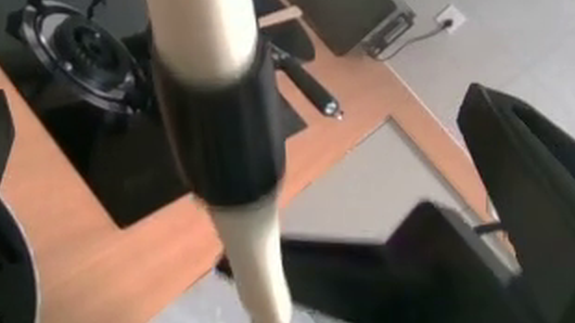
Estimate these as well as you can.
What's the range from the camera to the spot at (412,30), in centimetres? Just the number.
197.8
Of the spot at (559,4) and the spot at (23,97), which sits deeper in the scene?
spot at (559,4)
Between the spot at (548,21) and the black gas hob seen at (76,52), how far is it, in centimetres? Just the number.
158.7
